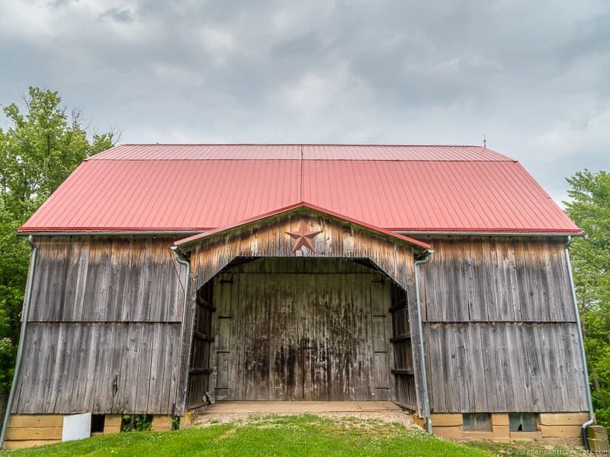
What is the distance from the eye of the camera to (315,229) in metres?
11.1

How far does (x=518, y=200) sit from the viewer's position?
14359 mm

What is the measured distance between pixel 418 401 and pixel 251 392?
5.51 meters

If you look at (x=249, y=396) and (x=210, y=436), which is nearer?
(x=210, y=436)

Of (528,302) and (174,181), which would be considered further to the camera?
(174,181)

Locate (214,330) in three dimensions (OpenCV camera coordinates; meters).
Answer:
(-2.79, 3.16, 14.45)

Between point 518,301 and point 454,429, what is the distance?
3.79 meters

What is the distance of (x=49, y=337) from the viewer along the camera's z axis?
12344mm

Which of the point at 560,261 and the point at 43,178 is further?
the point at 43,178

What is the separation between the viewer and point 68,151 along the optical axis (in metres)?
22.1

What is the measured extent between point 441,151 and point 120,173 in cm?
1209

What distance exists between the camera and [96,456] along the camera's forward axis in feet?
28.4

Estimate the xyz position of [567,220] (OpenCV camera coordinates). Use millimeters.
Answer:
(7415, -226, 13234)

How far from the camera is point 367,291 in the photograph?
14.9 m

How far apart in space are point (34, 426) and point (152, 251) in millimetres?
5225

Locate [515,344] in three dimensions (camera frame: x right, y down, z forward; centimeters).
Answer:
(560, 309, 1245)

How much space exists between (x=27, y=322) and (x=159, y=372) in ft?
12.4

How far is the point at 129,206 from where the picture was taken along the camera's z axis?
45.4 feet

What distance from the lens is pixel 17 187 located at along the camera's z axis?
20719 millimetres

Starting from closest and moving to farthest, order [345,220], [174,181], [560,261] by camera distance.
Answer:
[345,220], [560,261], [174,181]

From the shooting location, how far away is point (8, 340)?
54.6 ft

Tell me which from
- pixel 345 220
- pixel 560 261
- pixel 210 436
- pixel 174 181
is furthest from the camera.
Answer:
pixel 174 181

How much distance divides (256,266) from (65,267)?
17.9 ft
